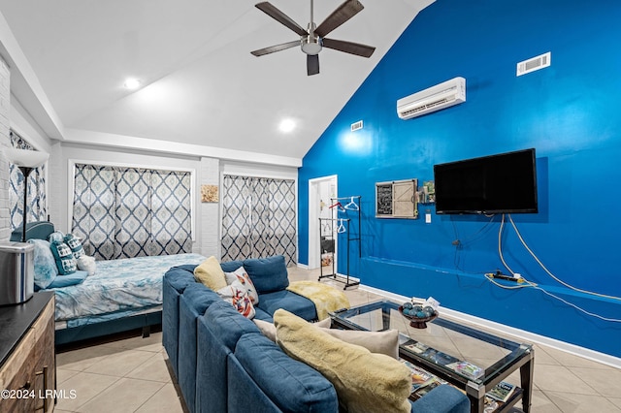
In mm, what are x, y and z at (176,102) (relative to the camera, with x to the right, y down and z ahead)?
(-2103, -1632, 4500)

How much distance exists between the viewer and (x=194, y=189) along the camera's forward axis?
5582mm

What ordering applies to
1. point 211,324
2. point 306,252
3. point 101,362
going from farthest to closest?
point 306,252, point 101,362, point 211,324

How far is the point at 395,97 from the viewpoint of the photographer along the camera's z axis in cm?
467

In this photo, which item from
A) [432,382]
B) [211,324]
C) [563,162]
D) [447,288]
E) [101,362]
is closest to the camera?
[211,324]

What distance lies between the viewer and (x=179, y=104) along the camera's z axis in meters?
4.55

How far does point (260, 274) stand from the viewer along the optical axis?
308 cm

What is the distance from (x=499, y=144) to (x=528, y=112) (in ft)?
1.39

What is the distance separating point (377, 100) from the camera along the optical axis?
4.96 m

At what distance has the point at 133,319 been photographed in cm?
292

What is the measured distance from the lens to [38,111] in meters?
3.19

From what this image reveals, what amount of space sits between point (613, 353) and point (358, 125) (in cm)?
432

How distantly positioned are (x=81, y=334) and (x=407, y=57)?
539 centimetres

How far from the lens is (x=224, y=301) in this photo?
174 centimetres

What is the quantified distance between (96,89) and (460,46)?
4741 mm

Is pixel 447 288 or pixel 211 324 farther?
pixel 447 288

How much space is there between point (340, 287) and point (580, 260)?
3157 mm

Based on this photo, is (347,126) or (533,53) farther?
(347,126)

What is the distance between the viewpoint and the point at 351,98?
5500 mm

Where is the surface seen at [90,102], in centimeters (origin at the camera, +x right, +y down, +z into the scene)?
(-296, -140, 387)

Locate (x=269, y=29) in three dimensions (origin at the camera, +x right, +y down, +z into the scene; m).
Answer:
(-0.55, -2.38, 3.87)

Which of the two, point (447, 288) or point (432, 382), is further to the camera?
point (447, 288)

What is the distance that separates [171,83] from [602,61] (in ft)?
16.6
